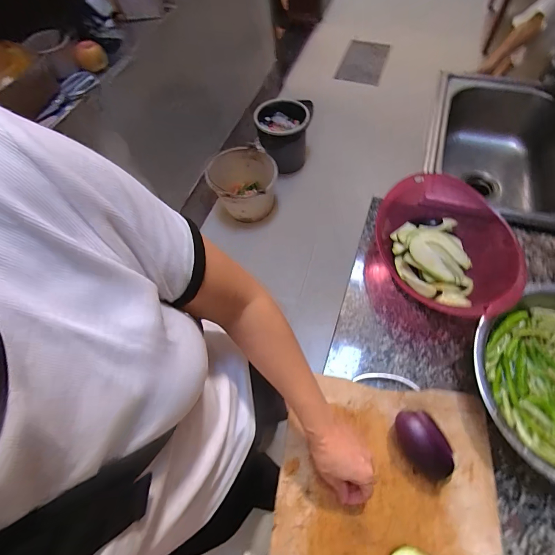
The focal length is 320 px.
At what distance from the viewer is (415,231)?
58.5 cm

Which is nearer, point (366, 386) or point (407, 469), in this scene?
point (407, 469)

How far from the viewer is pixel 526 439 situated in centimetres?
44.2

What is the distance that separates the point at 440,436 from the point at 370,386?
12.4cm

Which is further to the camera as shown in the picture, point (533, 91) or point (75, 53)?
point (75, 53)

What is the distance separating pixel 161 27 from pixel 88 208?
48.36 inches

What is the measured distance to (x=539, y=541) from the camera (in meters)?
0.427

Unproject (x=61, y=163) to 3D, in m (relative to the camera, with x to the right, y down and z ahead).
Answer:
(-0.119, -0.064, 0.185)

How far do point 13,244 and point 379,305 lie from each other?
53.3 centimetres

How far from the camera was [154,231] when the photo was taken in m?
0.242

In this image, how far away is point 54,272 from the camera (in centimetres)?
18.6

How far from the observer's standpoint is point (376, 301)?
593 millimetres

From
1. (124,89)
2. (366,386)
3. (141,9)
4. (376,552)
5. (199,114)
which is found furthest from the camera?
(199,114)

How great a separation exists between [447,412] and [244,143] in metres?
1.351

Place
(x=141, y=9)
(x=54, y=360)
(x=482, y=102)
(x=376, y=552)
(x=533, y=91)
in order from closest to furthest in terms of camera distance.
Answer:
(x=54, y=360)
(x=376, y=552)
(x=533, y=91)
(x=482, y=102)
(x=141, y=9)

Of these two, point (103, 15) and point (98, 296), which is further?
point (103, 15)

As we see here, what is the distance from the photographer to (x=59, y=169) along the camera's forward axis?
0.602 ft

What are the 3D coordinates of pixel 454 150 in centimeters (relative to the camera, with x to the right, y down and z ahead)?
(57.6, -41.0, 96.3)

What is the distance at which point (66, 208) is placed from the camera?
0.189m

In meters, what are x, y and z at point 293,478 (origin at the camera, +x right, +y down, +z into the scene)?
(0.026, 0.285, 0.482)

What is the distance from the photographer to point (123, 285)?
0.212 m

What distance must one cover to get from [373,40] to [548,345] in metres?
2.243

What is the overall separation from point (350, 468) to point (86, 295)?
36.2cm
